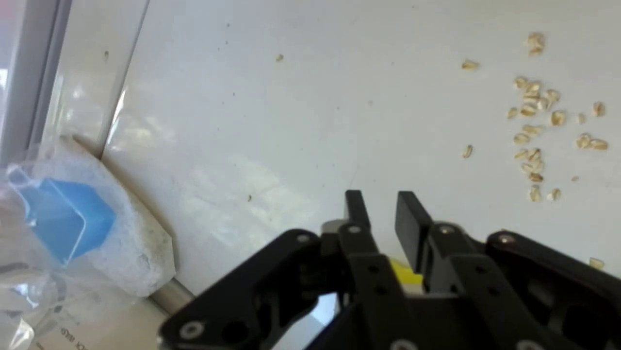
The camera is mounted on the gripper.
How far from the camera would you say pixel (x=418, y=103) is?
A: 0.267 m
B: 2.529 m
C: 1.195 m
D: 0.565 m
A
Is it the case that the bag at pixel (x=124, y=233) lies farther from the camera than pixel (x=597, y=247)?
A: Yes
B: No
A
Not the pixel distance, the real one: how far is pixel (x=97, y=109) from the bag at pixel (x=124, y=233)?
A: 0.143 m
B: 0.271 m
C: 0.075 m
A
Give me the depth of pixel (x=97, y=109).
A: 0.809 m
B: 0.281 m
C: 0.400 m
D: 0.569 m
C
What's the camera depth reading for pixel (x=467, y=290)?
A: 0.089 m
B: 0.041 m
A
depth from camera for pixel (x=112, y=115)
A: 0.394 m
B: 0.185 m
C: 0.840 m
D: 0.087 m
A
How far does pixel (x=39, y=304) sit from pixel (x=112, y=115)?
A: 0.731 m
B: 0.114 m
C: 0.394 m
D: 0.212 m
D
